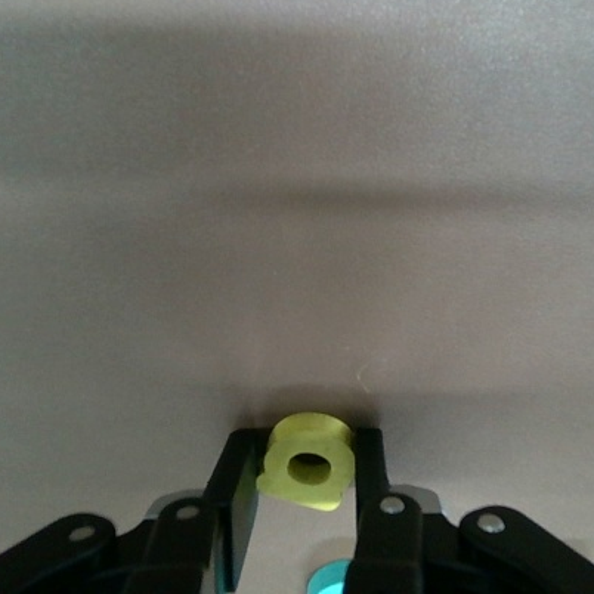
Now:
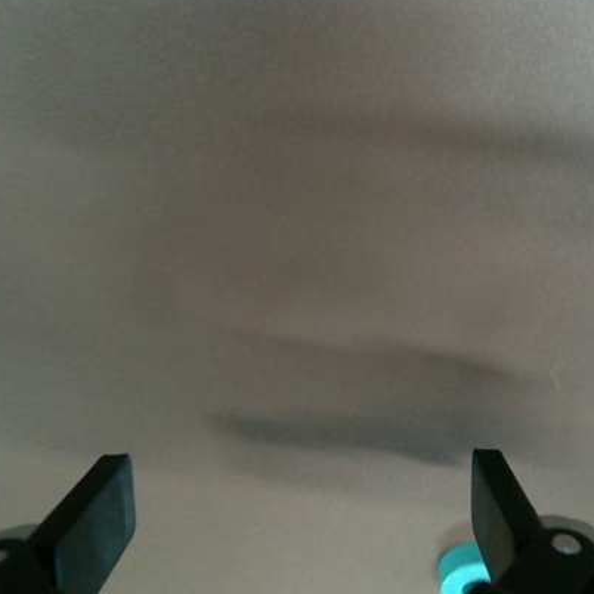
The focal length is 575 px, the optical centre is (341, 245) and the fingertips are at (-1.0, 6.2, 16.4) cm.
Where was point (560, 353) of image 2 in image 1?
[362, 356]
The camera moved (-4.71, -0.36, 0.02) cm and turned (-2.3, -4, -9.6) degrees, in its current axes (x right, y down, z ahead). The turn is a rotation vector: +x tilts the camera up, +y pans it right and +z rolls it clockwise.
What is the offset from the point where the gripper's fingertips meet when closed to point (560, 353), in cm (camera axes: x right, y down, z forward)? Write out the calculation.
Match in image 1: (362, 356)
Lens distortion: small
With the camera's turn undone = (362, 356) rotated by (2.3, 4, 9.6) degrees = (385, 338)
Disparity in x = 385 − 560 = -175 px
Pixels from centre = 385 − 341 = 44 px
Depth = (focal length × move right − pixels from centre × move ahead) / disparity = (575 × (-4.71) − 44 × 0.02) / (-175) = (-2708.25 − 0.88) / (-175) = -2709.13 / (-175) = 15.5 cm
Right of the camera = (x − centre x) × depth / focal length = (560 − 341) × 15.5 / 575 = 5.9 cm
Down from the camera = (y − centre y) × depth / focal length = (353 − 245) × 15.5 / 575 = 2.9 cm
From the fingertips = (right, down, depth) − fingertips = (5.9, 2.9, 15.5) − (-1.0, 6.2, 16.4) = (6.9, -3.3, -0.9) cm
Between the fingers? no
